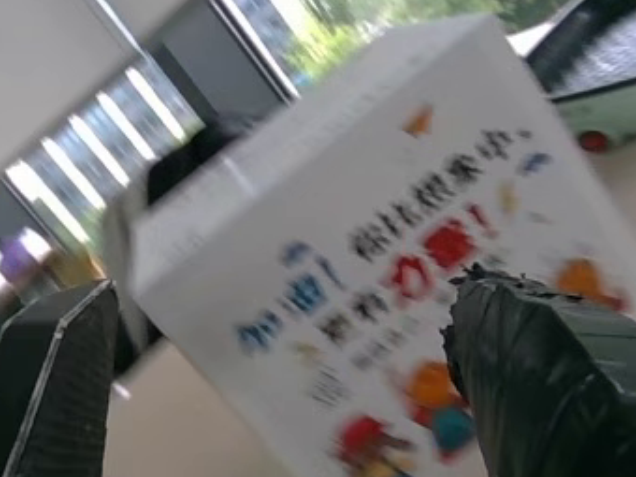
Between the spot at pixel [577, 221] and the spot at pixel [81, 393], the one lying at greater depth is the spot at pixel [577, 221].
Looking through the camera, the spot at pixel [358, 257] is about 27cm away.
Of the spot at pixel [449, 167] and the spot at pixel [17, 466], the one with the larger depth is the spot at pixel [449, 167].
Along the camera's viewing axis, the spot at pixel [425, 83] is 26cm out.
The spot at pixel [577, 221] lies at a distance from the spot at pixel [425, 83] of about 7cm.
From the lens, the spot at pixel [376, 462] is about 29cm away.
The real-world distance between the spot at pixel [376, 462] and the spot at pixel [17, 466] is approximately 25cm.
